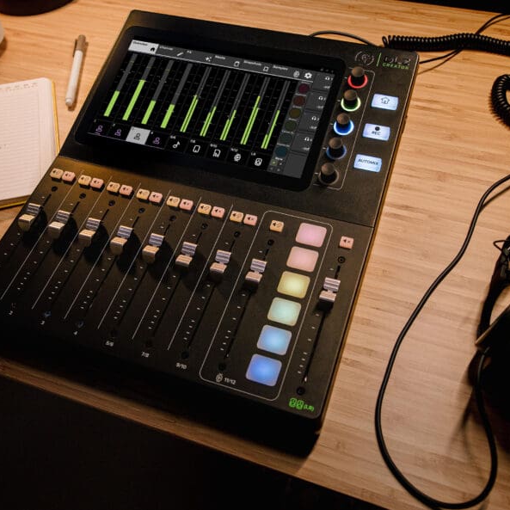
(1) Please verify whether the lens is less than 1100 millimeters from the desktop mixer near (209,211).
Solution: Yes
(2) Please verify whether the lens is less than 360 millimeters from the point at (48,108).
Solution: No
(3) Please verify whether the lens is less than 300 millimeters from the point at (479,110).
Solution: No
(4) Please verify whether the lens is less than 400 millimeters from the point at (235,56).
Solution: No
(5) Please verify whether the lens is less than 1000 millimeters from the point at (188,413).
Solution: Yes
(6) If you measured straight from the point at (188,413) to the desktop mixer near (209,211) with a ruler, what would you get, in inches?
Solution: Approx. 6.0 inches
